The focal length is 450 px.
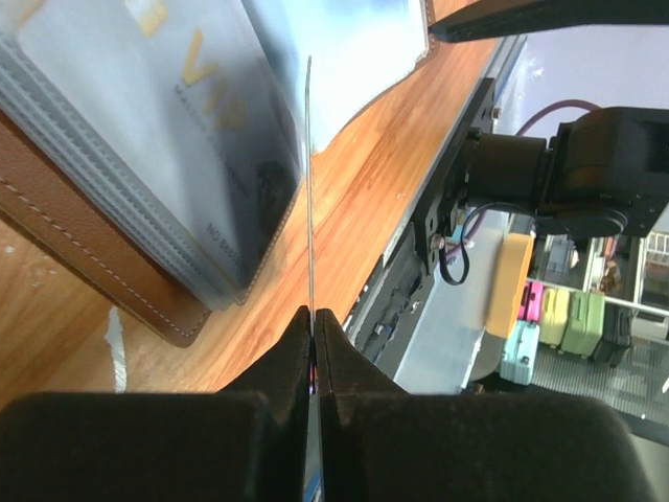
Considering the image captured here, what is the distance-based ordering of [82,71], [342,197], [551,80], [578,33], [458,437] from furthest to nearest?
[551,80] > [578,33] > [342,197] > [82,71] > [458,437]

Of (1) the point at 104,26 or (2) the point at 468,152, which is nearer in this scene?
(1) the point at 104,26

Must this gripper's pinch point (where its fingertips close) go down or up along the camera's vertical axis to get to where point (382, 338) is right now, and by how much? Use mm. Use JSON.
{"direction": "down", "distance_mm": 39}

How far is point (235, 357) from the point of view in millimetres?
165

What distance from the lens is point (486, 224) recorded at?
24.09 inches

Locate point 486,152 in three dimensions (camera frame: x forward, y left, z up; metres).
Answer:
(0.363, -0.120, 0.078)

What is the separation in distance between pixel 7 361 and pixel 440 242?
289mm

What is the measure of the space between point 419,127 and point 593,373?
447.9 centimetres

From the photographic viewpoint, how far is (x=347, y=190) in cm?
21.8

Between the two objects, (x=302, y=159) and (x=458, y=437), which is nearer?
(x=458, y=437)

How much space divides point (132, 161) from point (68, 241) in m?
0.02

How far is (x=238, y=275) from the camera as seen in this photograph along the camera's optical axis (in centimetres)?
13.2

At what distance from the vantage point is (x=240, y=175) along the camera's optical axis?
124mm

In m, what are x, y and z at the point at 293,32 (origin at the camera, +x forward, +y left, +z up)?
(0.131, 0.012, 0.064)

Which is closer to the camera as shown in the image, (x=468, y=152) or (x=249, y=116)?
(x=249, y=116)

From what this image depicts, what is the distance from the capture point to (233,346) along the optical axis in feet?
0.53

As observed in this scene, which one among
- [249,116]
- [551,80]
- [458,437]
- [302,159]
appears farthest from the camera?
[551,80]

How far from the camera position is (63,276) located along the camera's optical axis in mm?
99

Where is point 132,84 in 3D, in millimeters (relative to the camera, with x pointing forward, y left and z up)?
(88, 40, 33)

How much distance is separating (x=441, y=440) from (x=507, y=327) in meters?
0.84

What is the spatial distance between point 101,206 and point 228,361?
3.27 inches

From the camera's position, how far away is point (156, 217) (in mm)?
101

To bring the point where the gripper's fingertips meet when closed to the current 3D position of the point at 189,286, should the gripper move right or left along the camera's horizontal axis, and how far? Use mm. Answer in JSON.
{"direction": "left", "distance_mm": 34}

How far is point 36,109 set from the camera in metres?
0.07

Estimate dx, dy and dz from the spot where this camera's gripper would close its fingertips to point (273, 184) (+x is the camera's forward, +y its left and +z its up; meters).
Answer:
(-0.010, 0.013, 0.040)

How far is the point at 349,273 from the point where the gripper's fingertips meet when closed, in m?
0.09

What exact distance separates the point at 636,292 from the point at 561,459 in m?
4.75
